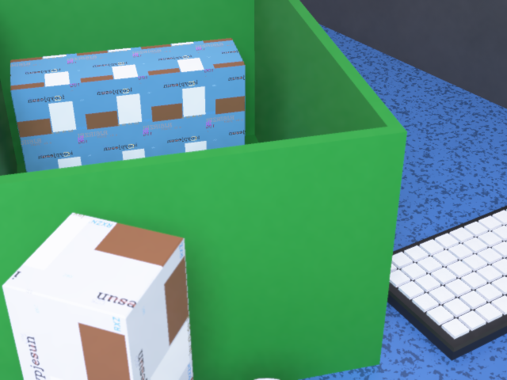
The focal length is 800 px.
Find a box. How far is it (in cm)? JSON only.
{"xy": [128, 103], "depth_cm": 77.2}
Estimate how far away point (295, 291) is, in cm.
59.4
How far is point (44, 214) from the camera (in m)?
0.506
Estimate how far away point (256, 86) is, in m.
0.928
